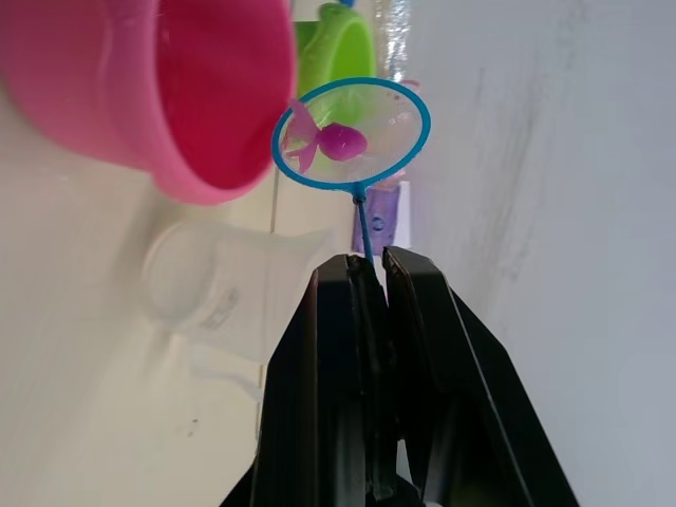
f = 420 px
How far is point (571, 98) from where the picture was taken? 68.7 centimetres
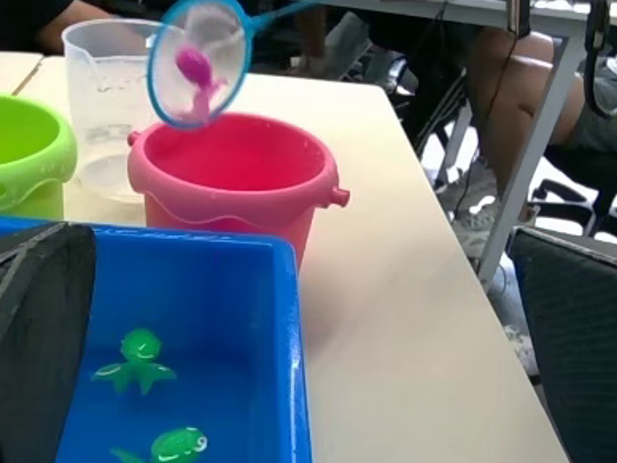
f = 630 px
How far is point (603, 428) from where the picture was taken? 7.5 centimetres
